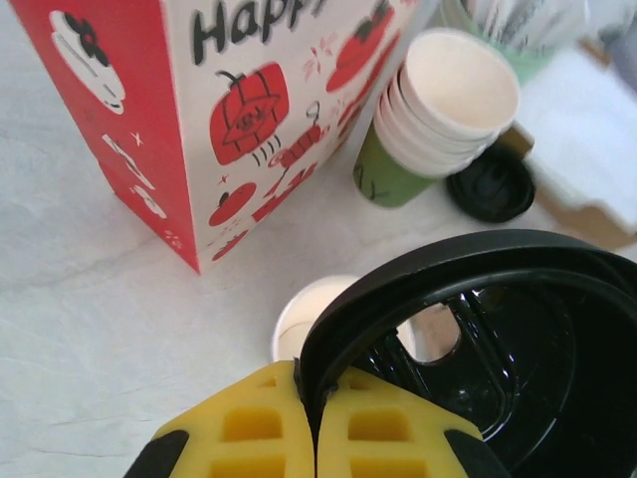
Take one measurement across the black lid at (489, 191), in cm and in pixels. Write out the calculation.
Actual size ≈ 7.8 cm
Edges: (464, 210), (524, 166)
Apparent size = √((524 - 464)² + (210 - 166)²) = 74 px
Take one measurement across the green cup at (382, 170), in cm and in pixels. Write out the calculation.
Actual size ≈ 6.3 cm
Edges: (360, 152), (413, 197)
Apparent size = √((413 - 360)² + (197 - 152)²) = 70 px
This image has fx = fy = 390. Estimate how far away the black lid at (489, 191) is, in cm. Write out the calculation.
Depth = focal length × actual size / apparent size = 390 × 7.8 / 74 = 41.1 cm
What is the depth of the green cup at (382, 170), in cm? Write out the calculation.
Depth = focal length × actual size / apparent size = 390 × 6.3 / 70 = 35.1 cm
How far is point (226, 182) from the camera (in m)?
0.213
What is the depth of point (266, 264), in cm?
35.2
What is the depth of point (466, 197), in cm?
39.8
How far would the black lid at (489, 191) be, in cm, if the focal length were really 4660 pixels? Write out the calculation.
Depth = focal length × actual size / apparent size = 4660 × 7.8 / 74 = 491.2 cm
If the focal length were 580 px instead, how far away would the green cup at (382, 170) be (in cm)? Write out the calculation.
Depth = focal length × actual size / apparent size = 580 × 6.3 / 70 = 52.2 cm
